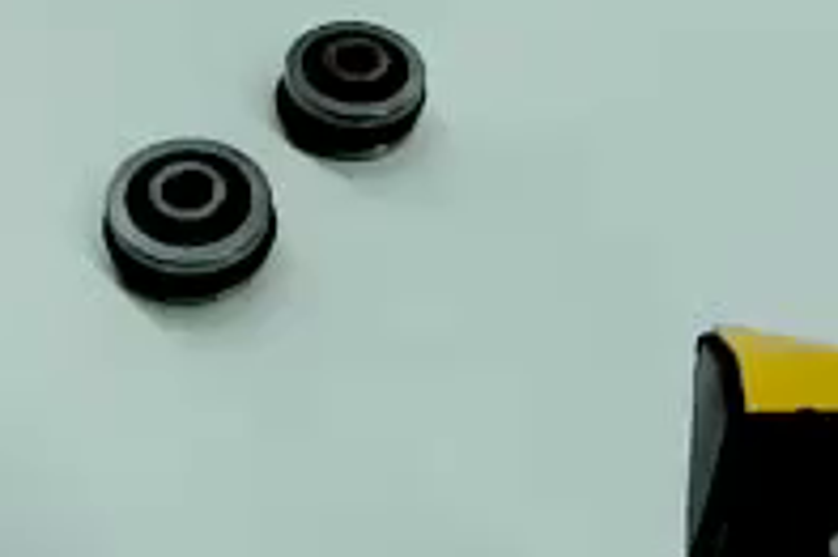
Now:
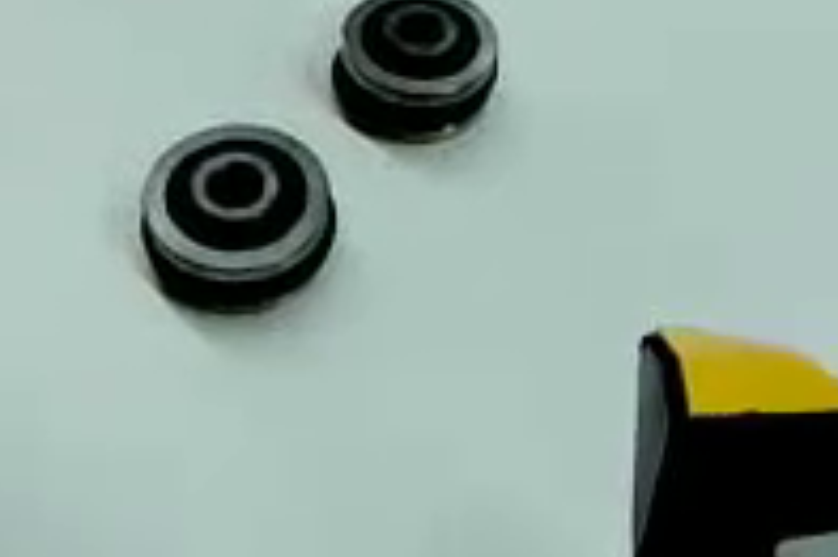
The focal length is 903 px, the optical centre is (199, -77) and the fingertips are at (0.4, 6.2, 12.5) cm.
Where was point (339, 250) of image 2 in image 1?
[280, 253]
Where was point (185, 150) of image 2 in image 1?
[143, 158]
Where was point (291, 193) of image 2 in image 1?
[237, 199]
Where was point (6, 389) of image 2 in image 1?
out of view
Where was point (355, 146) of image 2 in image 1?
[294, 161]
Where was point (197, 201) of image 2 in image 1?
[154, 204]
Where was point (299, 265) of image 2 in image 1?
[243, 262]
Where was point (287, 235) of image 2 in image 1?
[232, 236]
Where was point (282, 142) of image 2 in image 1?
[230, 154]
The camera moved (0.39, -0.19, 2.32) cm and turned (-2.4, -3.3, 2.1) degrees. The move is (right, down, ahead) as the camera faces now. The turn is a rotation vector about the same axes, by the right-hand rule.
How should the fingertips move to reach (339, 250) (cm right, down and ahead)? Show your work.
In image 1: (280, 253)
Lens distortion: large, but it has little effect on this depth
Without the rotation = (280, 253) rotated by (2.4, 3.3, -2.1) degrees = (343, 209)
Disparity in y = 209 - 250 = -41 px
Pixels from centre = 209 - (-77) = 286 px
Depth = (focal length * move down - pixels from centre * move ahead) / disparity = (903 * (-0.19) - 286 * 2.32) / (-41) = (-171.57 - 663.52) / (-41) = -835.09 / (-41) = 20.4 cm
Right of the camera ≈ 3.3 cm
Down from the camera ≈ 7.8 cm
Offset = (right, down, depth) - fingertips = (3.3, 7.8, 20.4) - (0.4, 6.2, 12.5) = (2.9, 1.6, 7.9) cm
Between the fingers? no
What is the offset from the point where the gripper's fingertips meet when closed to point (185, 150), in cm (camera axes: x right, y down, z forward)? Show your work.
In image 1: (143, 158)
Lens distortion: small
Without the rotation = (143, 158) rotated by (2.4, 3.3, -2.1) degrees = (203, 119)
Disparity in y = 119 - 150 = -31 px
Pixels from centre = 119 - (-77) = 196 px
Depth = (focal length * move down - pixels from centre * move ahead) / disparity = (903 * (-0.19) - 196 * 2.32) / (-31) = (-171.57 - 454.72) / (-31) = -626.29 / (-31) = 20.2 cm
Right of the camera = (x - centre x) * depth / focal length = (185 - 199) * 20.2 / 903 = -0.3 cm
Down from the camera = (y - centre y) * depth / focal length = (150 - (-77)) * 20.2 / 903 = 5.1 cm
Offset = (right, down, depth) - fingertips = (-0.3, 5.1, 20.2) - (0.4, 6.2, 12.5) = (-0.7, -1.1, 7.7) cm
Between the fingers? no
